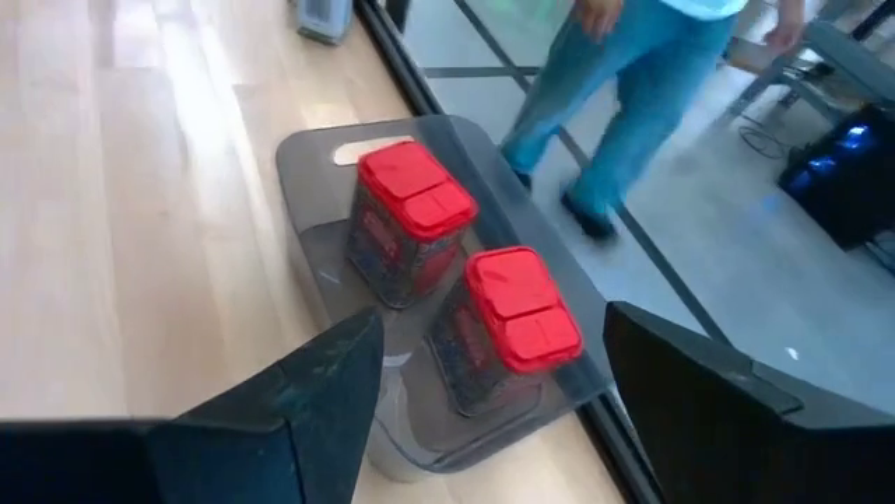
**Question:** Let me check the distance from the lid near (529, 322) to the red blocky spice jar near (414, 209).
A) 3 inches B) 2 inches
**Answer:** A

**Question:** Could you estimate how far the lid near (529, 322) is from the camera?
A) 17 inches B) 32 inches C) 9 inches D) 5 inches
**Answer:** C

